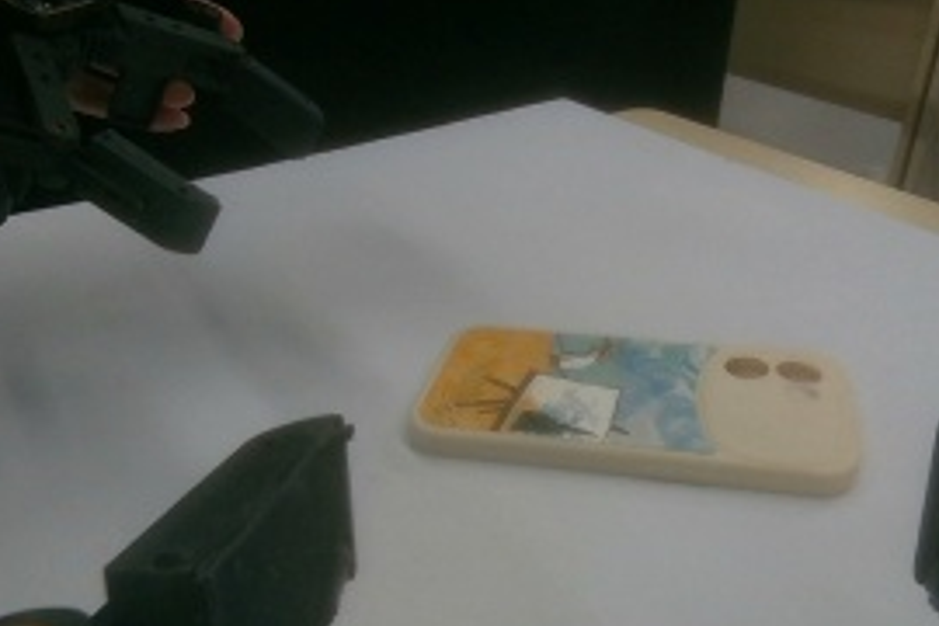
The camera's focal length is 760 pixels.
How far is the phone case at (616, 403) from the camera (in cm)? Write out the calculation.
Real span ≈ 16.8 cm
Edge pixels: (429, 385), (858, 428)
Span in pixels = √((858 − 429)² + (428 − 385)²) = 431 px
Depth = focal length × real span / span in pixels = 760 × 16.8 / 431 = 29.6 cm
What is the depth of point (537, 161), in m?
0.539
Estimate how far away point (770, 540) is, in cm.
25.1
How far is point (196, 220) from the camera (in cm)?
24.1
